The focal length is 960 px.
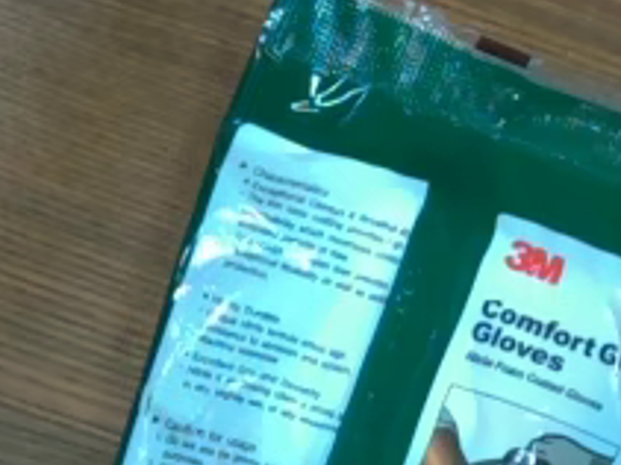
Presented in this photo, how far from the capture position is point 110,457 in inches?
9.89

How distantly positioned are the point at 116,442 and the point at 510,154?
0.423 feet

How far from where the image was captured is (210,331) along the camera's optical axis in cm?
24.1

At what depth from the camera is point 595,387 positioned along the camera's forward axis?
0.831ft

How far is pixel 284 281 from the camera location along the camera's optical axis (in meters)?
0.243

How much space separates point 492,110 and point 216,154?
2.89 inches

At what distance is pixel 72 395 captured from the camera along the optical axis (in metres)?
0.250

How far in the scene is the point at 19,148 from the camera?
25.0cm

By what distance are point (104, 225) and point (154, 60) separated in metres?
0.046

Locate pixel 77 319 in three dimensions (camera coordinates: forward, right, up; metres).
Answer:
(0.251, -0.061, -0.023)

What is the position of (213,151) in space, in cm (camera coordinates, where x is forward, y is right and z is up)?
(24.8, -2.5, 2.1)

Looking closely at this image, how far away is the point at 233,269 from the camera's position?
0.243 metres

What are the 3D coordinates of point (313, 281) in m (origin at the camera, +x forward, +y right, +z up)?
(0.244, 0.001, -0.013)

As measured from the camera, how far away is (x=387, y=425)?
0.810ft

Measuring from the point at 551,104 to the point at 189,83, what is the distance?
0.097 metres

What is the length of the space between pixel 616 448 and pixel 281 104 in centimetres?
12.9

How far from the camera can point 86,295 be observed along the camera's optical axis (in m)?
0.251

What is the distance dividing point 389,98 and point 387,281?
47 millimetres
